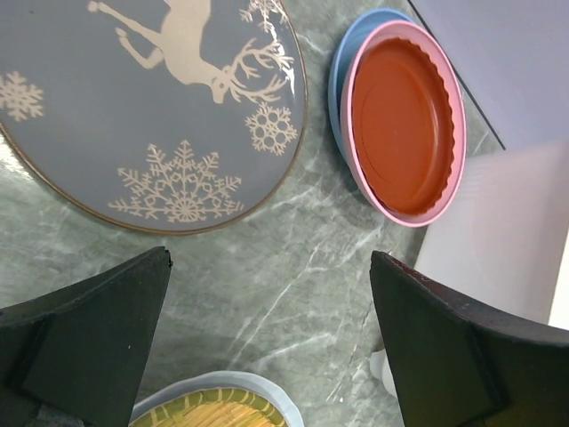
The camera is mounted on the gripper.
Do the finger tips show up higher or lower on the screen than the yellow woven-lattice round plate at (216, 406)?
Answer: Higher.
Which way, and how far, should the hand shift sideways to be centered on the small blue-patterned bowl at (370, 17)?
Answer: Right 8.8 centimeters.
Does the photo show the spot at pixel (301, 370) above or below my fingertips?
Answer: Below.
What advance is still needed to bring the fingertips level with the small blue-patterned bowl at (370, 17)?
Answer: 28.8 centimeters.
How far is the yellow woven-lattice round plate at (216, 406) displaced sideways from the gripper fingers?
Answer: Left 3.8 centimeters.
